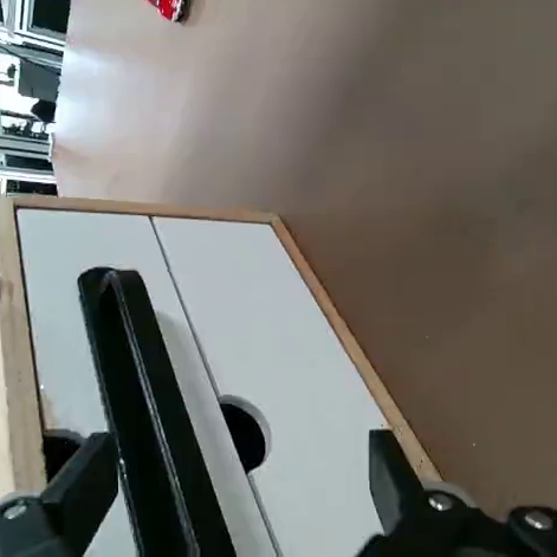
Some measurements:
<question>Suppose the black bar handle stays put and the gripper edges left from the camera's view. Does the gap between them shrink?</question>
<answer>yes</answer>
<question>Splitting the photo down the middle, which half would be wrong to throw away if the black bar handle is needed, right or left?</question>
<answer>left</answer>
